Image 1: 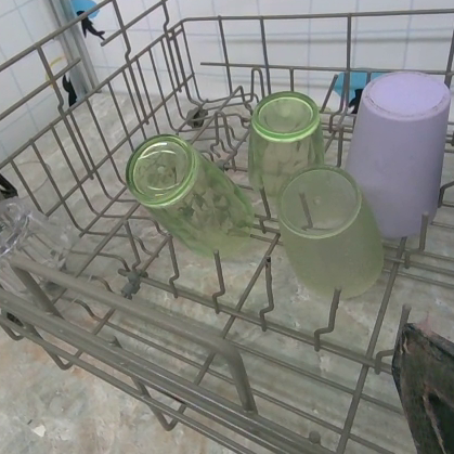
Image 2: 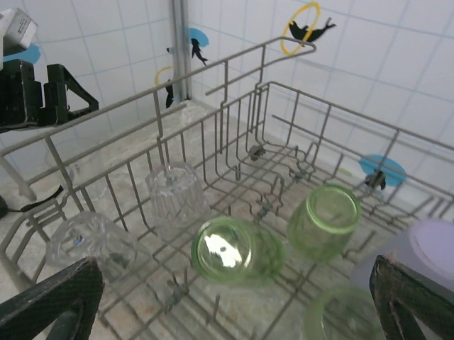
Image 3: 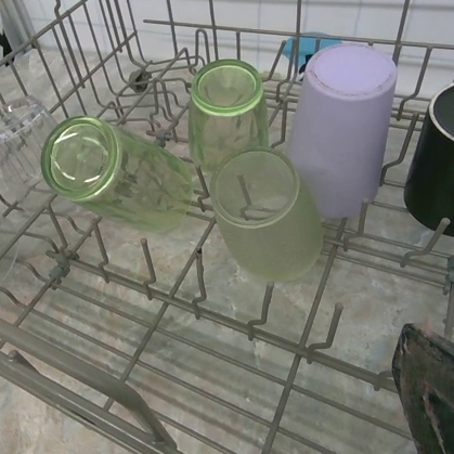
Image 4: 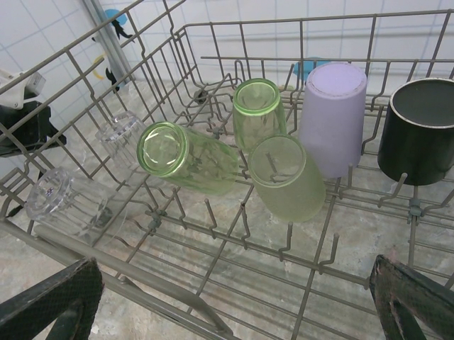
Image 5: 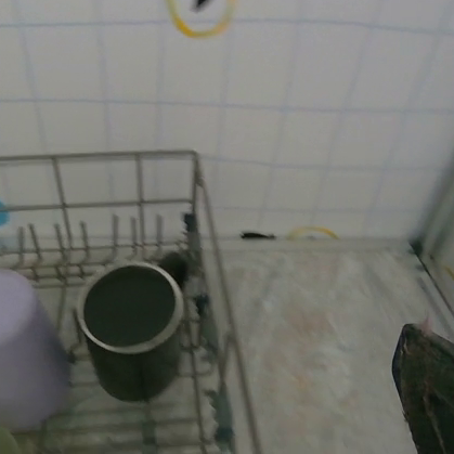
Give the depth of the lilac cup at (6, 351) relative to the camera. Close to 283 millimetres.
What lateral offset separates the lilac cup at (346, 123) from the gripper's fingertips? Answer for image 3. 116 millimetres right, approximately.
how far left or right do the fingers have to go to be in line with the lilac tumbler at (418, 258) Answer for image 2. Estimate: 164 millimetres right.
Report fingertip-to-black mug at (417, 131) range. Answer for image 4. The fingertips are 273 millimetres from the black mug at (417, 131).
